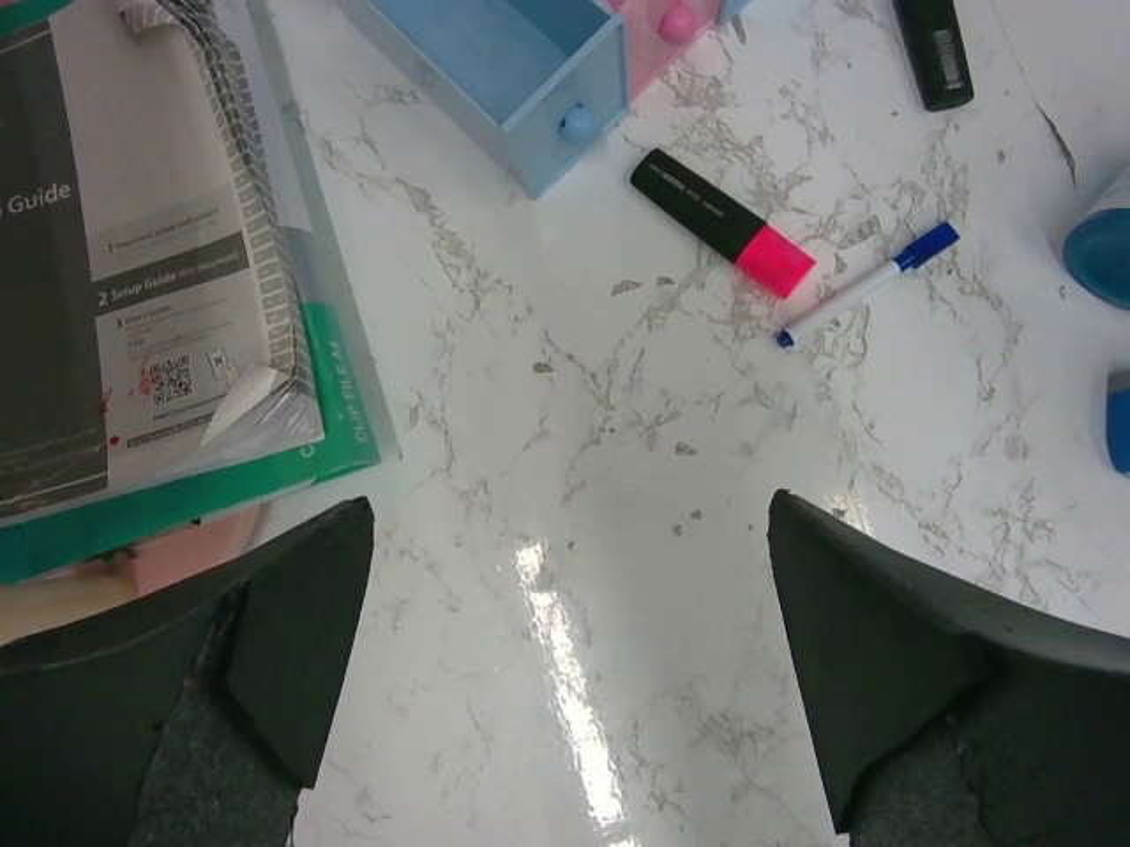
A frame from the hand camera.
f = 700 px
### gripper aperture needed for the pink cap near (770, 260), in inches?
1.3 in

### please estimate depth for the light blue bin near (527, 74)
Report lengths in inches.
15.2 in

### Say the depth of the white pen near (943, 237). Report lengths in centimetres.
34.9 cm

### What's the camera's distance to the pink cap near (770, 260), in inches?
13.7 in

